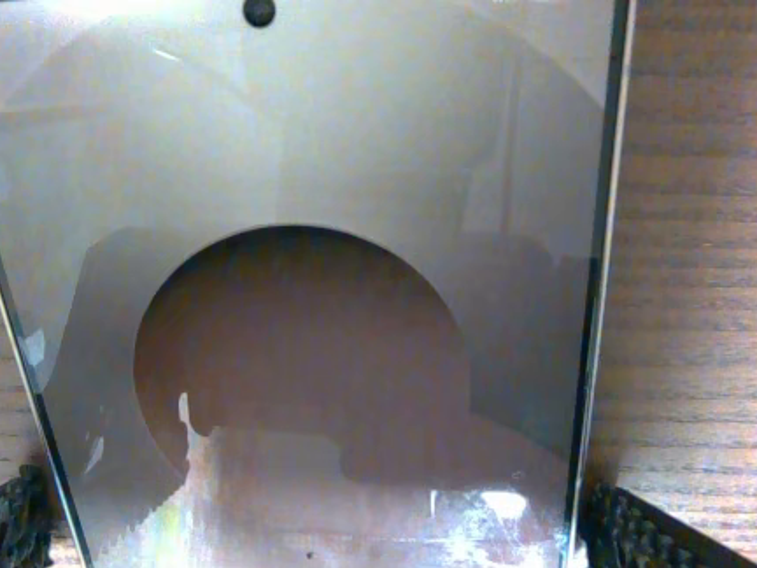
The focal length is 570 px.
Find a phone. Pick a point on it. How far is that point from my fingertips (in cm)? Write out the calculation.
Where the fingertips would meet: at (323, 518), depth ≈ 9.5 cm
Phone: at (291, 183), depth ≈ 6.8 cm
Forward = object depth - fingertip depth = 6.8 - 9.5 = -2.7 cm
Right of the fingertips ≈ -0.4 cm
Down from the fingertips ≈ -5.0 cm
Distance = sqrt(forward^2 + right^2 + down^2) = sqrt((-2.7)^2 + (-0.4)^2 + (-5.0)^2) = 5.7 cm
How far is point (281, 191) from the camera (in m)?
0.07
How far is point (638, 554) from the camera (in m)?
0.08
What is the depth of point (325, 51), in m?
0.06
